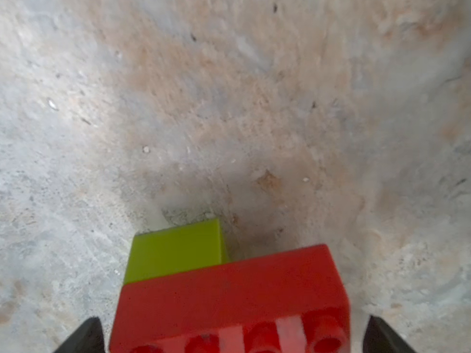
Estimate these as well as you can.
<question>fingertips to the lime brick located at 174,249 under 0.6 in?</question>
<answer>no</answer>
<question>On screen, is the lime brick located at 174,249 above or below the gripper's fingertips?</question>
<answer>above</answer>
